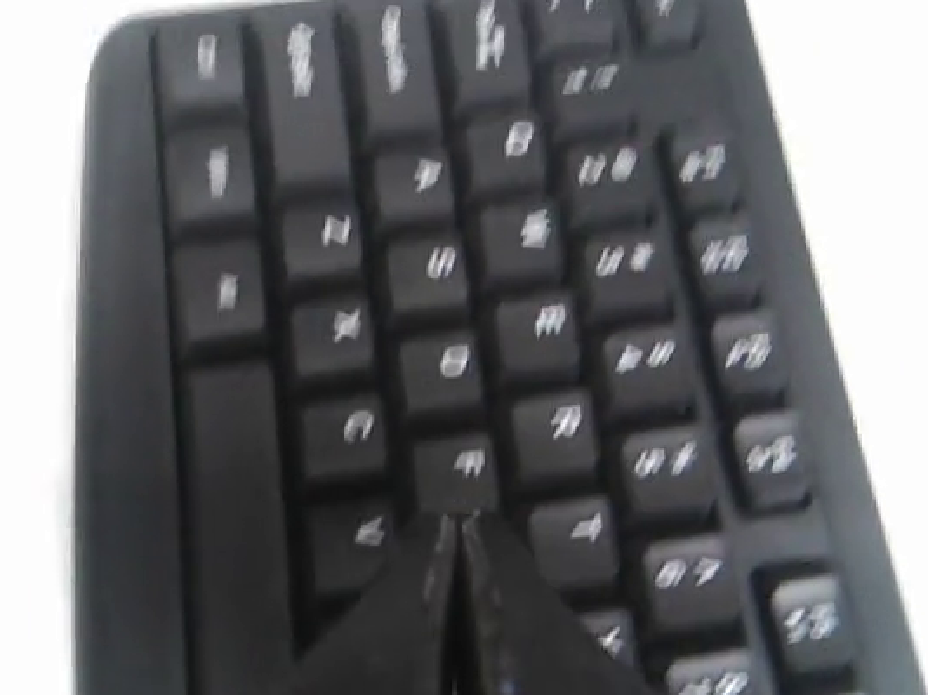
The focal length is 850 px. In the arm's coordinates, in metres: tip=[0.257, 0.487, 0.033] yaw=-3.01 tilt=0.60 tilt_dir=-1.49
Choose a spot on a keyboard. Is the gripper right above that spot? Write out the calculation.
Keyboard: pixel (230, 520)
Where the gripper would land: (446, 618)
Offset right in the picture: about -0.037 m
Offset up in the picture: about 0.015 m
Picture right, in the arm's axes = (cos(yaw), sin(yaw)) = (cos(-3.01), sin(-3.01)) = (-0.991, -0.131)
Picture up, in the arm's axes = (-sin(yaw), cos(yaw)) = (0.131, -0.991)
Move = offset right * picture right + offset up * picture up = -0.037 * (-0.991, -0.131) + 0.015 * (0.131, -0.991) = (0.039, -0.010) m
Target = tip + move = (0.257, 0.487) + (0.039, -0.010) = (0.296, 0.477) m
Length of the move = sqrt(0.039^2 + (-0.010)^2) = 0.040 m
Lined up (within 0.02 m)? 0.040 >= 0.02, so no
